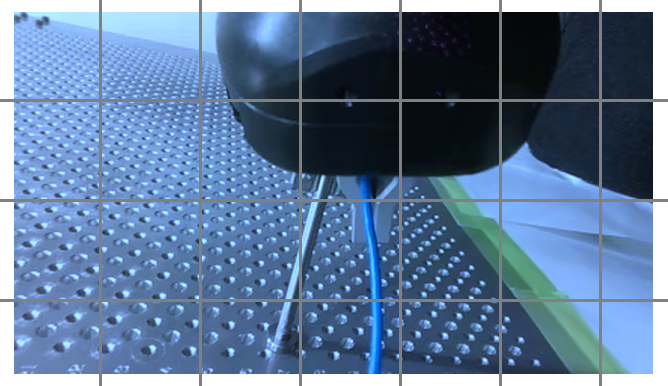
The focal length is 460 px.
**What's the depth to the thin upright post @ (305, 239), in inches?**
9.0 inches

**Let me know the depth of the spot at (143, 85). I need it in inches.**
22.4 inches

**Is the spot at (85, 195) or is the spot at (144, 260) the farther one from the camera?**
The spot at (85, 195)

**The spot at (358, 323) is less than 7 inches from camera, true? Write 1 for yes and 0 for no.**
0

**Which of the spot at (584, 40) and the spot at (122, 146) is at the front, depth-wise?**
The spot at (122, 146)

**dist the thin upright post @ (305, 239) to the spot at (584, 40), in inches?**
29.5 inches

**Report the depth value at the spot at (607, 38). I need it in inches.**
28.9 inches

